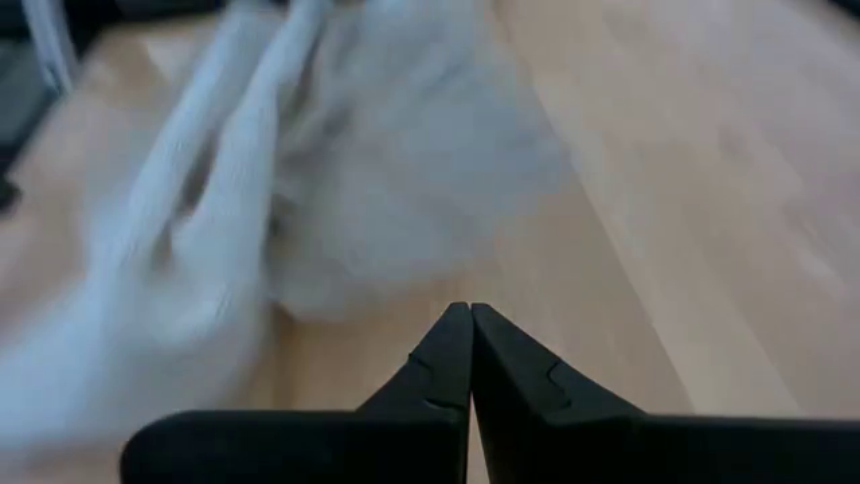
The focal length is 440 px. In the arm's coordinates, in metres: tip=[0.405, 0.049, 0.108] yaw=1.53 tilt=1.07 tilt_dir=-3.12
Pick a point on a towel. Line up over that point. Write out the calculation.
Towel: at (336, 175)
Spot straight below the gripper: (486, 447)
Error right in the picture ≈ -0.091 m
Error up in the picture ≈ 0.179 m
Picture right, in the arm's axes = (cos(yaw), sin(yaw)) = (cos(1.53), sin(1.53)) = (0.041, 0.999)
Picture up, in the arm's axes = (-sin(yaw), cos(yaw)) = (-0.999, 0.041)
Move = error right × picture right + error up × picture up = -0.091 × (0.041, 0.999) + 0.179 × (-0.999, 0.041) = (-0.183, -0.084) m
Goal = tip + move = (0.405, 0.049) + (-0.183, -0.084) = (0.222, -0.035) m
Length of the move = √((-0.183)² + (-0.084)²) = 0.201 m
Lined up before the move (within 0.02 m)? 0.201 ≥ 0.02, so no
